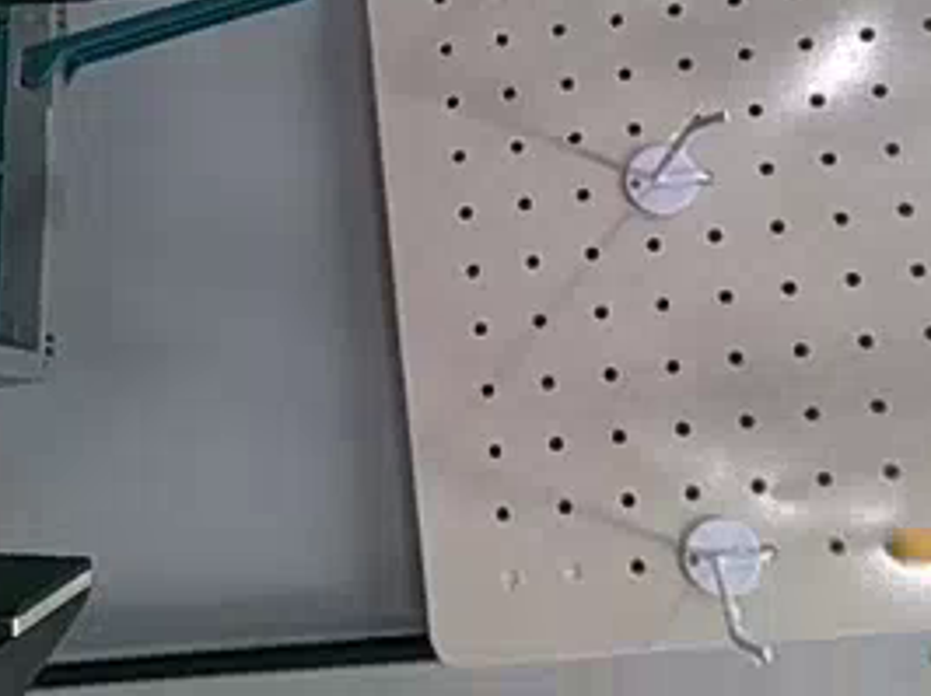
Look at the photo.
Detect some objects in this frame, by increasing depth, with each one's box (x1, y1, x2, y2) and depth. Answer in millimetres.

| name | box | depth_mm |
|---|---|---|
| white pegboard hook | [682, 518, 777, 665] | 335 |
| white pegboard hook | [623, 112, 728, 217] | 360 |

